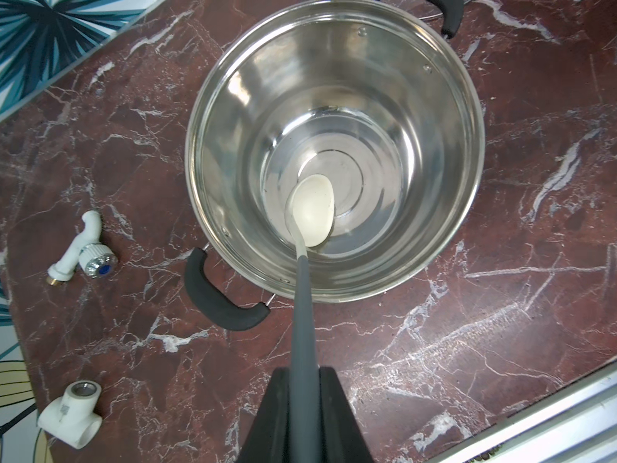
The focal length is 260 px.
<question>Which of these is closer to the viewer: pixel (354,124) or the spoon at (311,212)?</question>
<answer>Pretty sure it's the spoon at (311,212).</answer>
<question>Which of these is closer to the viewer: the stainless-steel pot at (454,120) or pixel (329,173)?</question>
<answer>Pretty sure it's the stainless-steel pot at (454,120).</answer>
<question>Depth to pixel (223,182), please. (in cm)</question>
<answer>I'd say 27.3 centimeters.</answer>
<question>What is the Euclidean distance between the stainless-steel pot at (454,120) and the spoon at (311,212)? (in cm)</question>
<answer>Roughly 15.8 centimeters.</answer>
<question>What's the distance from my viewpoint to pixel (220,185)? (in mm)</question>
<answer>I'd say 270 millimeters.</answer>
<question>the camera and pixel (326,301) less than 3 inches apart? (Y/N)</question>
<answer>N.</answer>
